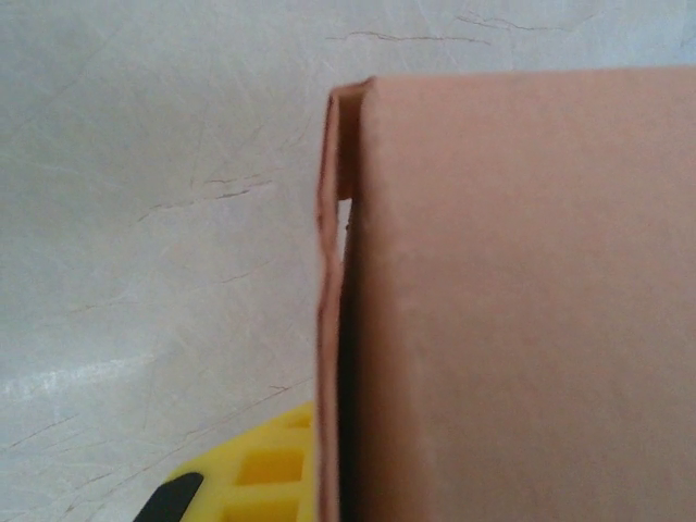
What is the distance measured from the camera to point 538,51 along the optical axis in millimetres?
181

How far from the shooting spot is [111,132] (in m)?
0.10

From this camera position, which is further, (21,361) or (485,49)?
(485,49)

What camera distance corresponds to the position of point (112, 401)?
12.8 cm

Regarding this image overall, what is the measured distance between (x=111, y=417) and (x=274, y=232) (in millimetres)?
76

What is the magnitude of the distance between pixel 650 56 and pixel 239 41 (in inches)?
9.39

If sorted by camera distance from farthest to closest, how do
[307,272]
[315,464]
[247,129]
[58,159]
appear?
[307,272] → [247,129] → [58,159] → [315,464]

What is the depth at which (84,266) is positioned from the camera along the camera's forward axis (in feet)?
0.36

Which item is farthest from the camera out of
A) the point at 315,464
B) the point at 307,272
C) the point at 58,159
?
the point at 307,272

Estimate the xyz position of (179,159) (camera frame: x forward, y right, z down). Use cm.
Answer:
(11.5, -4.4, -2.8)

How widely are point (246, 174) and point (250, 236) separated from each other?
0.02 meters

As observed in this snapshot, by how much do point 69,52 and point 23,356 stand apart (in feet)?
0.25

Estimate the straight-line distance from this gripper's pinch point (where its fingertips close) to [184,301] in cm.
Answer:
6.6

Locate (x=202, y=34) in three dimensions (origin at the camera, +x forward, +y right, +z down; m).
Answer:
(0.108, -0.035, -0.058)

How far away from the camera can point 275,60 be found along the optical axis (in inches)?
4.73

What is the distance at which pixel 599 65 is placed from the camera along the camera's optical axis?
0.21 m

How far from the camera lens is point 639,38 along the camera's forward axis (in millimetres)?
221

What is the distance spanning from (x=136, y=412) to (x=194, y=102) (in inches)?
3.76

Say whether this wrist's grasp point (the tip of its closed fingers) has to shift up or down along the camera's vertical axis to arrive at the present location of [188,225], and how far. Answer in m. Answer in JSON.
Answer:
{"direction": "up", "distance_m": 0.046}

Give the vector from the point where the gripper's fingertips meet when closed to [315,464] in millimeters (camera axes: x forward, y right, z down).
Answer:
(-28, -5, -4)

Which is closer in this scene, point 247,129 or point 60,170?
point 60,170

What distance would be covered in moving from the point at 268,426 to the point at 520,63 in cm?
17.5

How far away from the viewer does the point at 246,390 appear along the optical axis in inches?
6.11

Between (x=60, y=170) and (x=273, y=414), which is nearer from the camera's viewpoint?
(x=60, y=170)

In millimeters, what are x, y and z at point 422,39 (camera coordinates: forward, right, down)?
(146, 28, -77)

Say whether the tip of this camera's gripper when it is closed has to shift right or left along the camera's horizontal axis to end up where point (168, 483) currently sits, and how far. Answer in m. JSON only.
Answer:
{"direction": "left", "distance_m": 0.025}

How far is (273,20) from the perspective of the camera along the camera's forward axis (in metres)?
0.12
